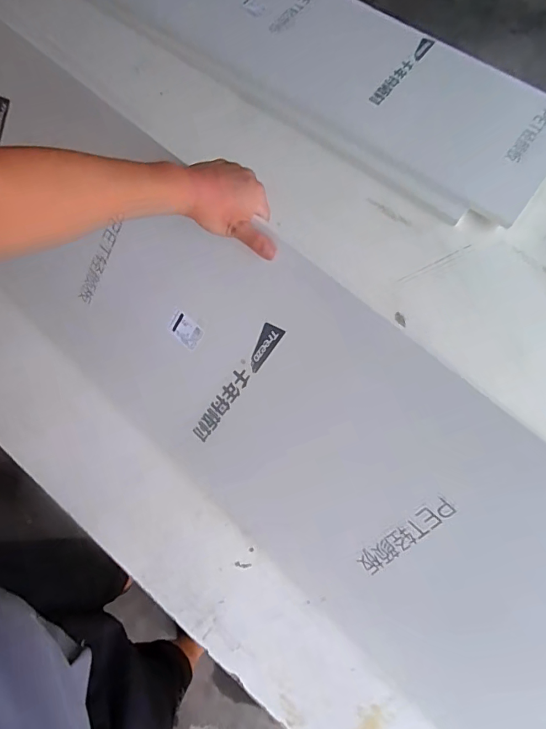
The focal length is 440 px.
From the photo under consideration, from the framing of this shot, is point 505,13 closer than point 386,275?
No

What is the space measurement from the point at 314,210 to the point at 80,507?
2.215ft

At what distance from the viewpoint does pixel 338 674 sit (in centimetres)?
63.1

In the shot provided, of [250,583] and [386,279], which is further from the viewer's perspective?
[386,279]

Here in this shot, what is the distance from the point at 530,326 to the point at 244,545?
0.60m

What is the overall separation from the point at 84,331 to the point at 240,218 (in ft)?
1.07

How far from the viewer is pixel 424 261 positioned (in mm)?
830

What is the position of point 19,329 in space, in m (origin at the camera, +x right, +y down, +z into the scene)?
(-0.424, -0.057, 0.683)

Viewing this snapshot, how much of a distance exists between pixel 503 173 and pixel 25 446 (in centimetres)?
97.5

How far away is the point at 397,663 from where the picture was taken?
2.105 ft

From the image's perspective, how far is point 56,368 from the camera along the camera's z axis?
0.67 m

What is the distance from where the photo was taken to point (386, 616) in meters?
0.65

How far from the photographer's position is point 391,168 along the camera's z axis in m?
0.87

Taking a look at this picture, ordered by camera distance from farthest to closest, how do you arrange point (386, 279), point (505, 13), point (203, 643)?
point (505, 13)
point (386, 279)
point (203, 643)

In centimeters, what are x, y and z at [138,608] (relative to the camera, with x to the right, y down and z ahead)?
(-39.6, 71.0, 125.0)

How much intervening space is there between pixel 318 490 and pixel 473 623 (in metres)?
0.27

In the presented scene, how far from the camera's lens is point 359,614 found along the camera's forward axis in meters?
0.65

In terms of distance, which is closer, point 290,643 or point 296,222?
point 290,643

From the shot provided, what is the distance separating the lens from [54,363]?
0.67 meters

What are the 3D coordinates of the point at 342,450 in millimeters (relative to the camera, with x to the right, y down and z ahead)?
(101, 131, 689)

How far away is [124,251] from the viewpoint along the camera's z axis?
0.61m

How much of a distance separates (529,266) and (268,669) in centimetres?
78.5

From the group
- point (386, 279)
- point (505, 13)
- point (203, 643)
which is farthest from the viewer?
point (505, 13)
